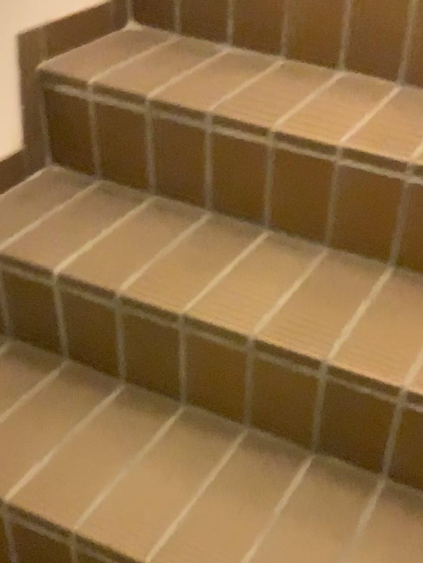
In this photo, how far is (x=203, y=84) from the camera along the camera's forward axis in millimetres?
1488

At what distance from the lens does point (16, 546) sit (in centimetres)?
121

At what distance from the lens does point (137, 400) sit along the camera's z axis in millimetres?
1355

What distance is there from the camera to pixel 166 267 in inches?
53.3

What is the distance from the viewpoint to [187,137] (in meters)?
1.45

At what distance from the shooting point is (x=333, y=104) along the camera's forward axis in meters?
1.49

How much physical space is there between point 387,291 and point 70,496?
55 cm

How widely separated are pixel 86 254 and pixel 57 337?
0.15 metres

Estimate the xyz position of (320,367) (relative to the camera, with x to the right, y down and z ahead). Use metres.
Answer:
(0.14, 0.11, 1.19)

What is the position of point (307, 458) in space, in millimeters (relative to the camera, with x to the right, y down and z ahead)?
(138, 253, 1267)

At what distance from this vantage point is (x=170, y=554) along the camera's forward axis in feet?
3.59

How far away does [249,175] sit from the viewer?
1.43 meters

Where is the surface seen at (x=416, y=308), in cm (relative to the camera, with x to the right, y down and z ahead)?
(29, 4, 129)

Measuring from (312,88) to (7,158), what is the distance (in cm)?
52

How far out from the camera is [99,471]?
1212mm
